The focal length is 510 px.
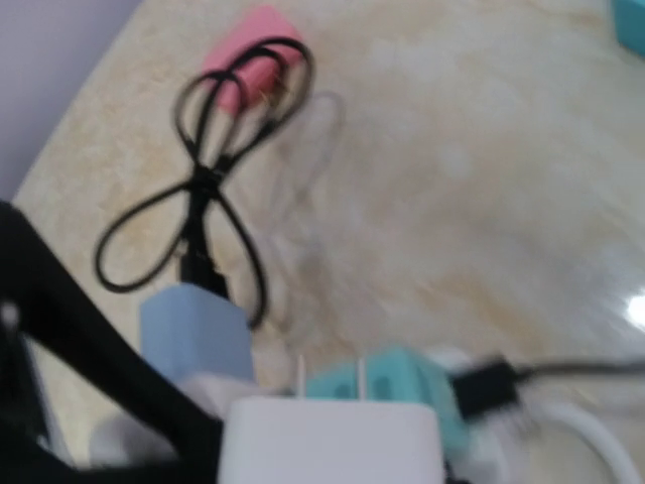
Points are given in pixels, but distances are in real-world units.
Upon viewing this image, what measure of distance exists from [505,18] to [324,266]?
0.142 metres

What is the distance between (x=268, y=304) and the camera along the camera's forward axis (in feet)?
0.791

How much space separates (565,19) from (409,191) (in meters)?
0.103

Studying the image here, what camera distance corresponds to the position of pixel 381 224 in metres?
0.221

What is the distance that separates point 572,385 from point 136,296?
0.807 feet

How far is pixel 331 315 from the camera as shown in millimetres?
221

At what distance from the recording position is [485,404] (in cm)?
12.5

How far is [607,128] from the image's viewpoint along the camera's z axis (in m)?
0.176

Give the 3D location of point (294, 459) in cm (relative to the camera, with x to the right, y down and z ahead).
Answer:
(-0.4, 3.6, 8.3)

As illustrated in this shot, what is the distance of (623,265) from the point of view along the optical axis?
0.159 metres

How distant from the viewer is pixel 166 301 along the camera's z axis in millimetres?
165

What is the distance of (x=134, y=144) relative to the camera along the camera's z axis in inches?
14.49

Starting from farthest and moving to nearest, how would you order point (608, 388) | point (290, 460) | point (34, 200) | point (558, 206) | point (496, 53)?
1. point (34, 200)
2. point (496, 53)
3. point (558, 206)
4. point (608, 388)
5. point (290, 460)

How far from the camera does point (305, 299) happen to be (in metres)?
0.231

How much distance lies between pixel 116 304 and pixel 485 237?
233mm

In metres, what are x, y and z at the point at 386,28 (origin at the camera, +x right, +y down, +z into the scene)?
(0.036, -0.113, 0.259)

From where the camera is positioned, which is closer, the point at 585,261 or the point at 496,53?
the point at 585,261

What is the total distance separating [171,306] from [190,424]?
59 millimetres

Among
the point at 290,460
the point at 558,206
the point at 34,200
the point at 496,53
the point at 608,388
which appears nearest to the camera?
the point at 290,460

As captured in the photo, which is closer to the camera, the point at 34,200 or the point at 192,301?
the point at 192,301

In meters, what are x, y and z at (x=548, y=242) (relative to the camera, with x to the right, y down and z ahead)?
(0.084, 0.000, 0.177)

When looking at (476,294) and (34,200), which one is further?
(34,200)

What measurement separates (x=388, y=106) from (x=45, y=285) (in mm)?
187
